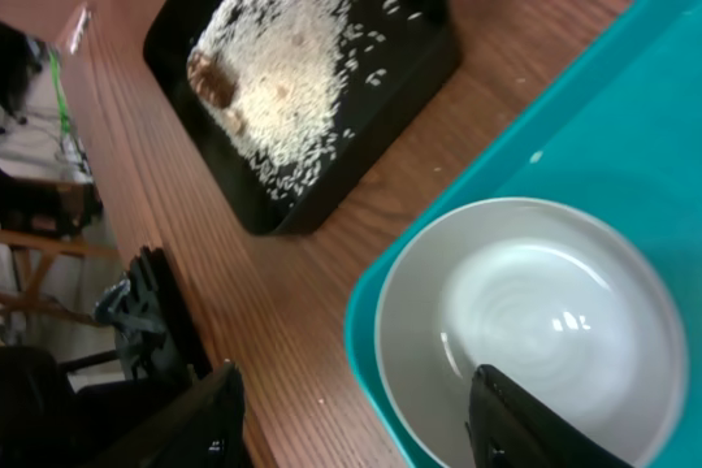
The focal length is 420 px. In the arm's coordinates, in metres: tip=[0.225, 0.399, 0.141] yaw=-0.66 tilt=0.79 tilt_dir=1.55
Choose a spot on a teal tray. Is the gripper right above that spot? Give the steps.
Teal tray: at (646, 129)
Going straight down, the gripper lands at: (500, 344)
Error right in the picture: about 0.072 m
Error up in the picture: about 0.101 m
Picture right, in the arm's axes = (cos(yaw), sin(yaw)) = (cos(-0.66), sin(-0.66)) = (0.790, -0.613)
Picture up, in the arm's axes = (-sin(yaw), cos(yaw)) = (0.613, 0.790)
Move = error right * picture right + error up * picture up = 0.072 * (0.790, -0.613) + 0.101 * (0.613, 0.790) = (0.119, 0.036) m
New position = tip + move = (0.225, 0.399) + (0.119, 0.036) = (0.344, 0.435) m
Length of the move = sqrt(0.119^2 + 0.036^2) = 0.124 m
Lined up (within 0.02 m)? 0.124 >= 0.02, so no
